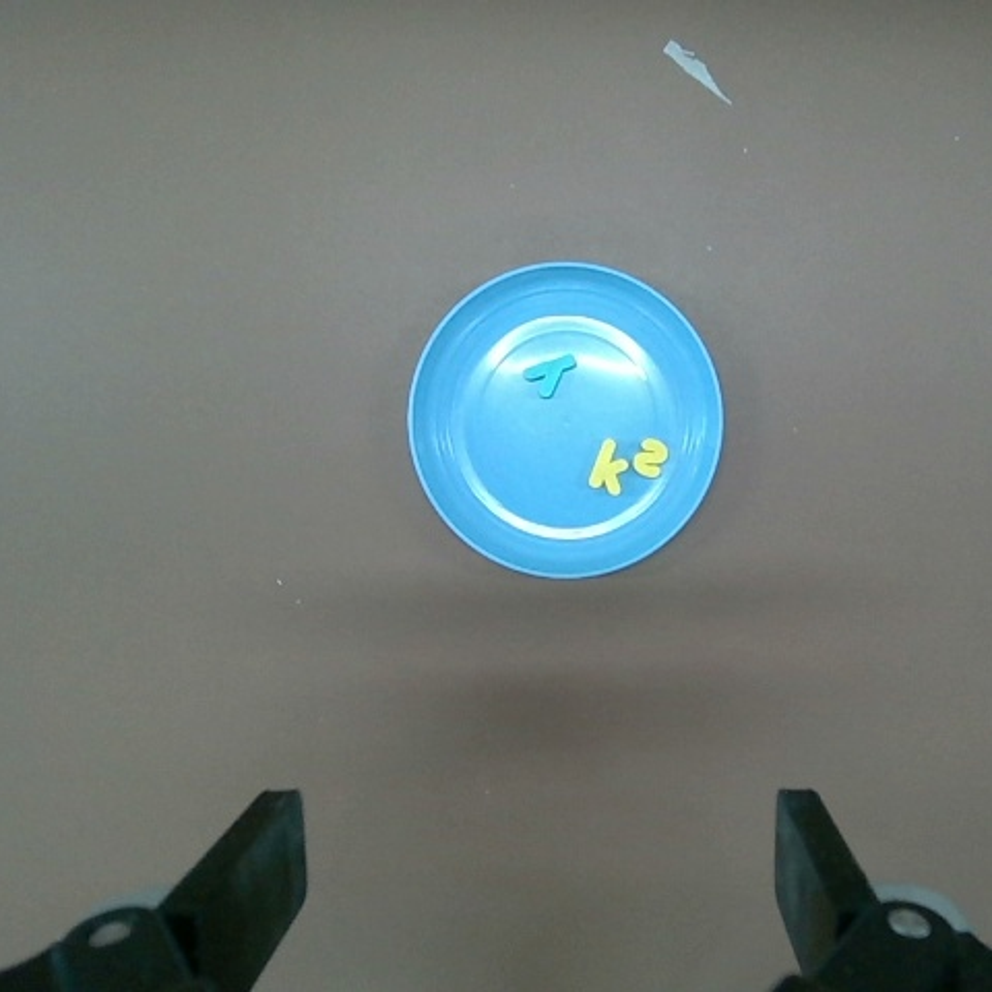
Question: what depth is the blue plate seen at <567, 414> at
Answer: 521 mm

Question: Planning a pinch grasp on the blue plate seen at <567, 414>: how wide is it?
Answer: 197 mm

